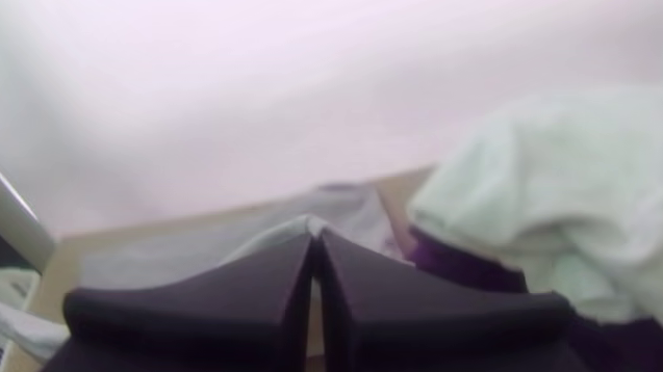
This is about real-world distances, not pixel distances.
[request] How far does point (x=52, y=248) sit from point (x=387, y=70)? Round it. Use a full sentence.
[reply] The Euclidean distance from point (x=387, y=70) to point (x=52, y=248) measures 138cm.
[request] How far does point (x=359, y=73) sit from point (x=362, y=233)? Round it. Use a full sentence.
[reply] The Euclidean distance from point (x=362, y=233) to point (x=359, y=73) measures 25cm.
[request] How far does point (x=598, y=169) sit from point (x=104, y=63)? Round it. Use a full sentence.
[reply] The Euclidean distance from point (x=104, y=63) to point (x=598, y=169) measures 72cm.
